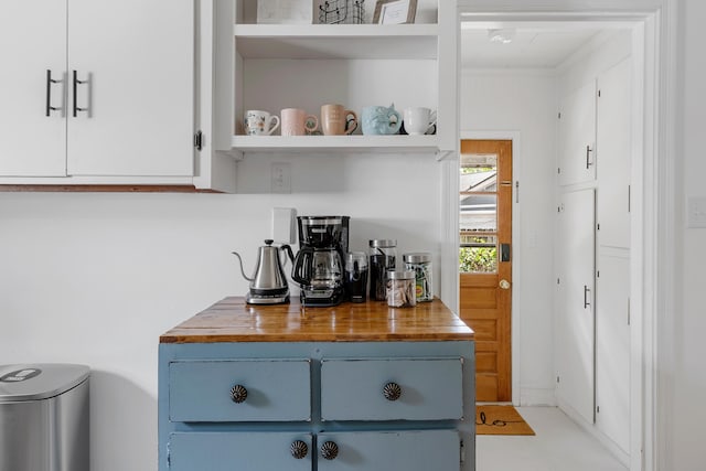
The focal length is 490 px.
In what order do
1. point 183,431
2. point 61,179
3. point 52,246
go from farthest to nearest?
point 52,246
point 61,179
point 183,431

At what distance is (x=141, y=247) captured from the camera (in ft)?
6.14

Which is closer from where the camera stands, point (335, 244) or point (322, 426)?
point (322, 426)

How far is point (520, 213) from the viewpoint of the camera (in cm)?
389

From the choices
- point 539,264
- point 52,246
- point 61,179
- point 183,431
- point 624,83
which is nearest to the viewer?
point 183,431

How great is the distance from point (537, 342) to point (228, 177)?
3.06m

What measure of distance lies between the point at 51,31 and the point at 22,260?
87 centimetres

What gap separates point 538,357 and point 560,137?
68.0 inches

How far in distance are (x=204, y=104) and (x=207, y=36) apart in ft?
0.68

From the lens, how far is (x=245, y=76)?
1851 mm

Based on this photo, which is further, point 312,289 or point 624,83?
point 624,83

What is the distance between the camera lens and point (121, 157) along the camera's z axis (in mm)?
1521

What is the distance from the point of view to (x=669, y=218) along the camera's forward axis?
1.91 m

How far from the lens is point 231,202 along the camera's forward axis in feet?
6.14

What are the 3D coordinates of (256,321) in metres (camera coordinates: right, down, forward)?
(-0.28, 0.25, 1.41)

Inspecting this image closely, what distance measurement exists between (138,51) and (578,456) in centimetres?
318

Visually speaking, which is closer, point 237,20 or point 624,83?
point 237,20

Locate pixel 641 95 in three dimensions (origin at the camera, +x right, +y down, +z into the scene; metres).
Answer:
(1.13, -0.55, 1.94)

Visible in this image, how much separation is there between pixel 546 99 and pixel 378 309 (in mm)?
2999

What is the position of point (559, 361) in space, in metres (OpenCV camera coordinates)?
(1.58, 0.96, 3.77)

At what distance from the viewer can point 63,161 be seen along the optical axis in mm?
1521

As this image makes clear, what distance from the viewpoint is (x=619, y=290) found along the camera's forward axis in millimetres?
2926

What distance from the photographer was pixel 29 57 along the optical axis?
151 centimetres
